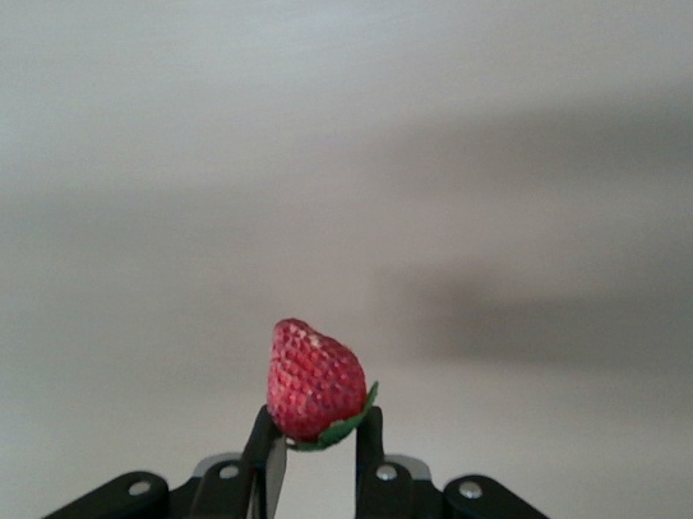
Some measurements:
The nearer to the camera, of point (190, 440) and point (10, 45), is point (10, 45).
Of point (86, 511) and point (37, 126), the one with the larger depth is point (37, 126).
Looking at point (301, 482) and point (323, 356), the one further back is point (301, 482).
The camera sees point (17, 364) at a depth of 0.317 m.
